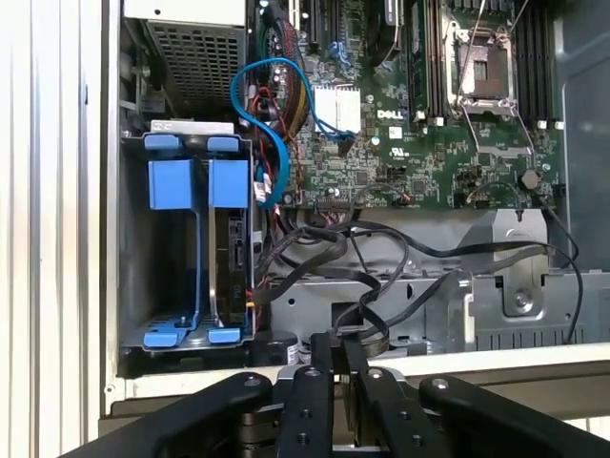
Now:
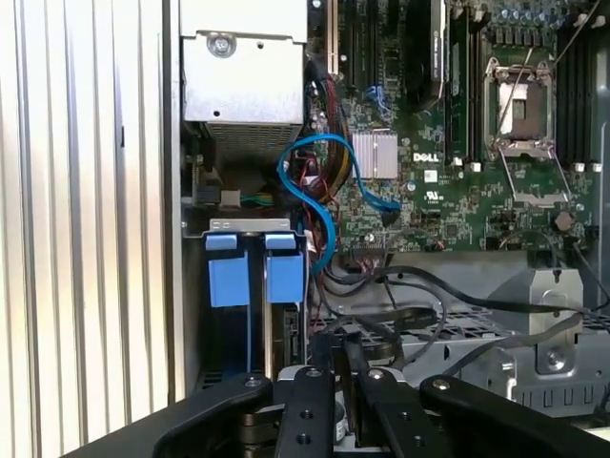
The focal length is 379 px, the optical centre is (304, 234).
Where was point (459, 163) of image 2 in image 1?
[422, 117]
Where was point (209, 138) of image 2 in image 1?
[158, 57]
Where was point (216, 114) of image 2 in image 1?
[157, 12]
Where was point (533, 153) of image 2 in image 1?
[496, 111]
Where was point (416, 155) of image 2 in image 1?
[380, 112]
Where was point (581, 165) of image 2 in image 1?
[544, 122]
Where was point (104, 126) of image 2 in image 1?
[67, 80]
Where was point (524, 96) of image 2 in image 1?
[485, 58]
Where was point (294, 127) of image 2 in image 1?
[237, 31]
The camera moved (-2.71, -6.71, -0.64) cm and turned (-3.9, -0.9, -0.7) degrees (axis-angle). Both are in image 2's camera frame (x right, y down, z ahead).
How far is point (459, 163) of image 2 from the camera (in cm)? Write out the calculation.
Match in image 1: (422, 117)
Lens distortion: small
Without the rotation = (422, 117) rotated by (3.9, 0.9, 0.7) degrees = (433, 89)
Parallax in y = 89 - 163 = -74 px
Pixels from centre = 89 - 234 = -145 px
Depth = (focal length × move down - pixels from centre × move ahead) / parallax = (379 × (-6.71) - (-145) × (-0.64)) / (-74) = (-2543.09 - 92.8) / (-74) = -2635.89 / (-74) = 35.6 cm
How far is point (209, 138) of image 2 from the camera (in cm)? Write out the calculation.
Match in image 1: (158, 57)
Lens distortion: small
Without the rotation = (158, 57) rotated by (3.9, 0.9, 0.7) degrees = (162, 24)
Parallax in y = 24 - 138 = -114 px
Pixels from centre = 24 - 234 = -210 px
Depth = (focal length × move down - pixels from centre × move ahead) / parallax = (379 × (-6.71) - (-210) × (-0.64)) / (-114) = (-2543.09 - 134.4) / (-114) = -2677.49 / (-114) = 23.5 cm
